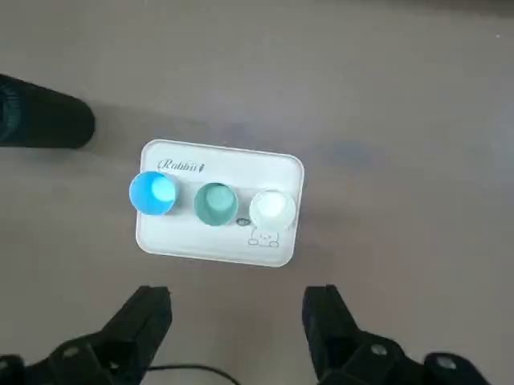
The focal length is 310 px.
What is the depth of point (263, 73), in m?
0.574
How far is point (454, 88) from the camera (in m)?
0.586
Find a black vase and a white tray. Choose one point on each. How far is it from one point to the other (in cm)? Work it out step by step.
Black vase: at (44, 122), depth ~ 43.8 cm
White tray: at (186, 243), depth ~ 61.1 cm
Offset across the image ~ 25.7 cm
Depth offset = 61.1 - 43.8 = 17.3 cm
Total distance = sqrt(offset across the image**2 + depth offset**2) = sqrt(25.7**2 + 17.3**2) = 31.0 cm
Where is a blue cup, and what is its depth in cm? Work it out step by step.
Location: (153, 193)
Edge pixels: (129, 192), (178, 192)
Span in the image = 178 - 129 = 49 px
Actual span ~ 7.9 cm
Distance from the camera = focal length * actual span / span in the image = 310 * 7.9 / 49 = 50.0 cm
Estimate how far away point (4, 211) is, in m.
0.594
